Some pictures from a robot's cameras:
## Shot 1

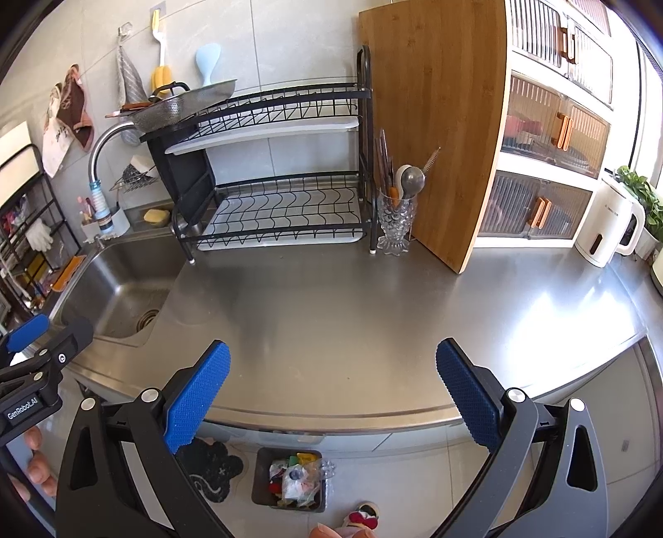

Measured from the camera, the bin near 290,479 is 544 millimeters away.
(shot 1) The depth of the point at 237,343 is 377 millimeters.
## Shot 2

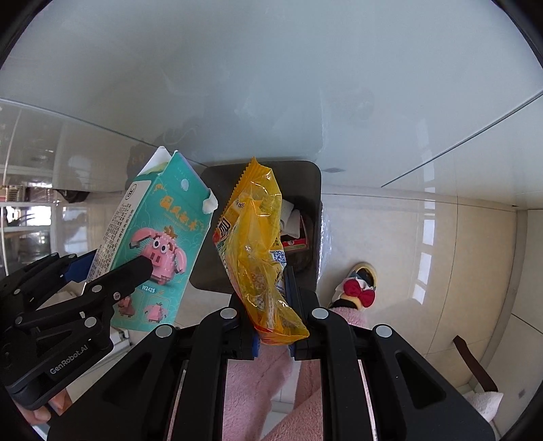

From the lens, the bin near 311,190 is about 279 millimeters away.
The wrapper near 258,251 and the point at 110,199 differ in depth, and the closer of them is the wrapper near 258,251.
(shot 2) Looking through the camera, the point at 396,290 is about 578 millimeters away.
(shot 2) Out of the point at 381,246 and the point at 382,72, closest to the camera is the point at 382,72.
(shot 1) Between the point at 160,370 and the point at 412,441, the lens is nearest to the point at 160,370.
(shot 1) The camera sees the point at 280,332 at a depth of 390 millimeters.
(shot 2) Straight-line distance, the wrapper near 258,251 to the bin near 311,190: 212 millimeters.
